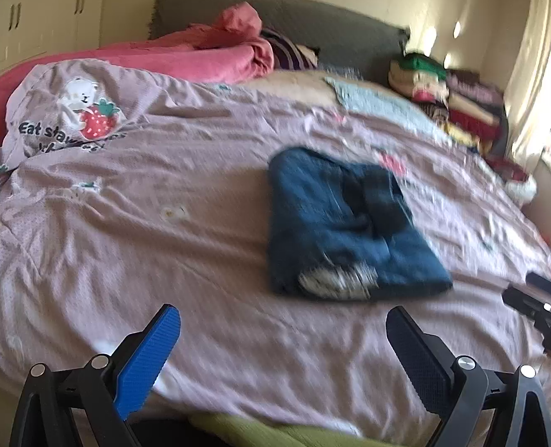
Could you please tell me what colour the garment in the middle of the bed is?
The garment in the middle of the bed is dark blue.
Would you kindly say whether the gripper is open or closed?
The gripper is open.
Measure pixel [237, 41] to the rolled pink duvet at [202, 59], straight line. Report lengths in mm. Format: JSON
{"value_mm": 448}
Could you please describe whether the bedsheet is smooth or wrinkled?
Wrinkled
